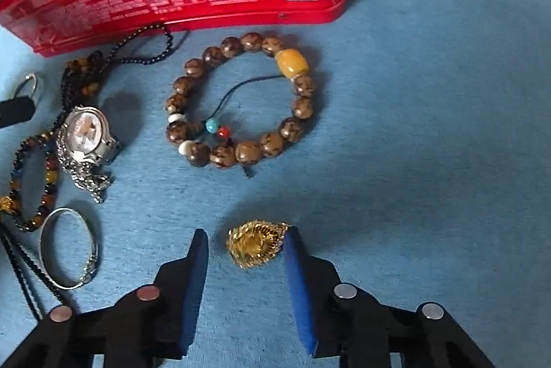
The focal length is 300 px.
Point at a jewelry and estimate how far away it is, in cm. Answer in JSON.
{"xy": [182, 131], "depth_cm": 13.9}
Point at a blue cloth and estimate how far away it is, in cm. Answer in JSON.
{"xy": [461, 170], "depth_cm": 11.2}
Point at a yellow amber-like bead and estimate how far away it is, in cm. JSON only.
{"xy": [292, 63], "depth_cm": 13.6}
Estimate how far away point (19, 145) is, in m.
0.186
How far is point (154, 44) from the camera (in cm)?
17.4
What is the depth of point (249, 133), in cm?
14.2
